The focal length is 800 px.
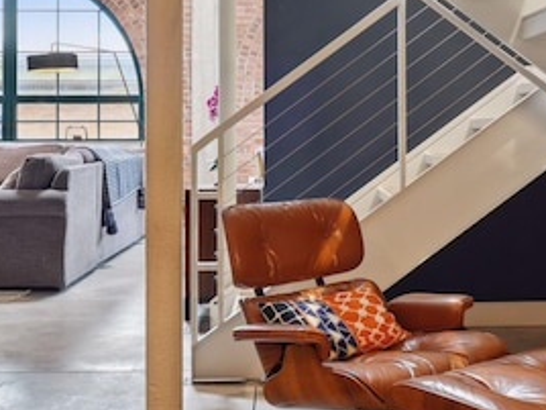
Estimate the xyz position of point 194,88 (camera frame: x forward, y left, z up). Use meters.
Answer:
(7.24, 0.71, 1.06)

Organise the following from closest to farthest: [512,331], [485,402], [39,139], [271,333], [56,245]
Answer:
[485,402]
[271,333]
[512,331]
[56,245]
[39,139]

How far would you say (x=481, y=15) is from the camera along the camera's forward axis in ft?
11.4

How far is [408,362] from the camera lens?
2561 mm

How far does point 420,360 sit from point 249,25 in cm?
473

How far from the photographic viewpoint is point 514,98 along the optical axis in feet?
14.2

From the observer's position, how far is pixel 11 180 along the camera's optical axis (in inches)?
228

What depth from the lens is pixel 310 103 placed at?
490cm

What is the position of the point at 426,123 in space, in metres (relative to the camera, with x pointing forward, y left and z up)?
(4.85, -0.95, 0.50)

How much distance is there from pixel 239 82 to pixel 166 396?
4.85 meters

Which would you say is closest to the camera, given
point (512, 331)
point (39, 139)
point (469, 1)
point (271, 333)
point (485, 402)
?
point (485, 402)

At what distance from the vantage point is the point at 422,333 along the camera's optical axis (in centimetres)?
297

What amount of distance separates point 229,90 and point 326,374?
2.25 metres

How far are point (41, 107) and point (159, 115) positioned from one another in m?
6.48

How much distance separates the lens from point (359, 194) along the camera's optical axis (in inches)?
177

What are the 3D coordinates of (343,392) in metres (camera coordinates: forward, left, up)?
(2.49, -0.22, -0.56)

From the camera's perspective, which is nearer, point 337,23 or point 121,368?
point 121,368

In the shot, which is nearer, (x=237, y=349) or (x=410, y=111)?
(x=237, y=349)

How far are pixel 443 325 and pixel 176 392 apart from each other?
3.59 feet

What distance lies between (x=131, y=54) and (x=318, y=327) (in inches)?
233

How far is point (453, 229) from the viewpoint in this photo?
3.62 meters

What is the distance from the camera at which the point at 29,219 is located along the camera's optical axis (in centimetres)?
549

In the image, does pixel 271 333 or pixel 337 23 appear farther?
pixel 337 23
